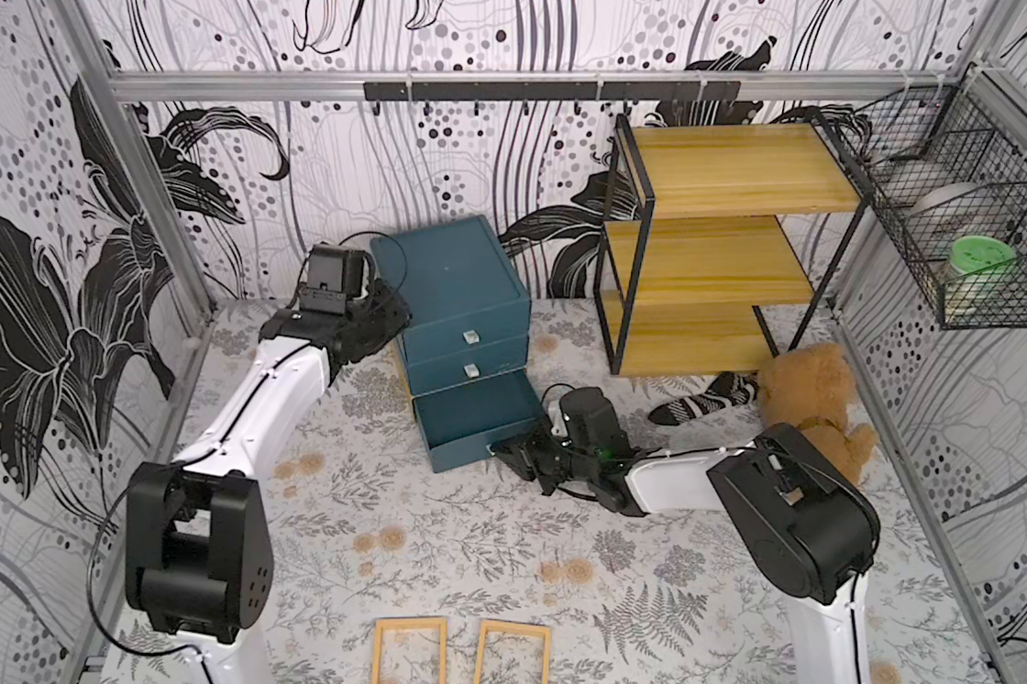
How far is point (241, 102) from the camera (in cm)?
97.2
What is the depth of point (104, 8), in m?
0.868
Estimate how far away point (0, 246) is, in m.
0.755
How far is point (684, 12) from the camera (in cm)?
88.5
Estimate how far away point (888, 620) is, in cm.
86.3
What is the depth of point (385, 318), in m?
0.824
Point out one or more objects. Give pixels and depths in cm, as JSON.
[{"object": "teal top drawer", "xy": [472, 330], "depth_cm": 93.8}, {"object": "teal drawer cabinet", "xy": [463, 310], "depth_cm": 92.4}, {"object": "yellow brooch box", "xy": [513, 659], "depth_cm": 84.0}, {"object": "teal middle drawer", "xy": [435, 373], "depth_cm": 97.5}, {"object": "green lid container", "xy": [970, 254], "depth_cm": 80.9}, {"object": "black wire basket", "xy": [982, 207], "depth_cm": 80.2}]
